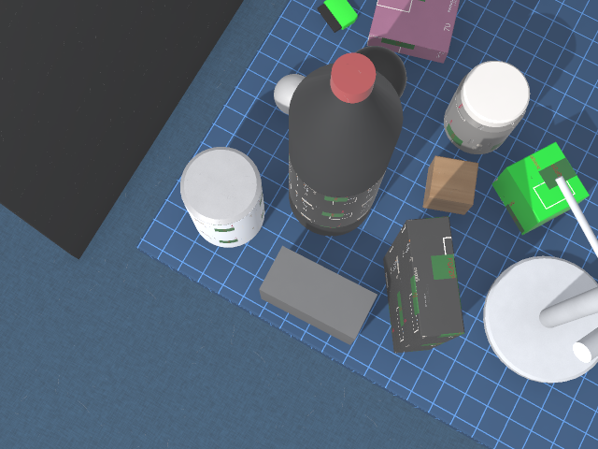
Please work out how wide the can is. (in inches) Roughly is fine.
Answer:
3
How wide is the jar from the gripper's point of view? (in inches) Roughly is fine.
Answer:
3
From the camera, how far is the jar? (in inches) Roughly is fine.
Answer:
30
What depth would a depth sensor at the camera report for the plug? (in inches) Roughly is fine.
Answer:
35
